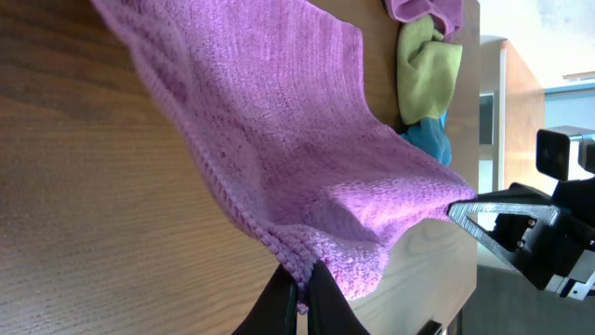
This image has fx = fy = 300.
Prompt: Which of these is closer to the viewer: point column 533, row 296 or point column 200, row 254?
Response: point column 200, row 254

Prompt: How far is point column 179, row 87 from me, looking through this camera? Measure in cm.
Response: 20.0

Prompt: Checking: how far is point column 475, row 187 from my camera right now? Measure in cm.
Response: 83.2

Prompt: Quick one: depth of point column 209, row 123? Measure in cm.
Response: 21.6

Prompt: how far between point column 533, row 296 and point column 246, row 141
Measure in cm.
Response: 356.9

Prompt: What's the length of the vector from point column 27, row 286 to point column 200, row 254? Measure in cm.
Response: 10.1

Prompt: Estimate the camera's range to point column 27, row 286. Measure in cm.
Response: 16.2

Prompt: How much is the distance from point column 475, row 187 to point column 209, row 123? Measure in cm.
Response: 83.1

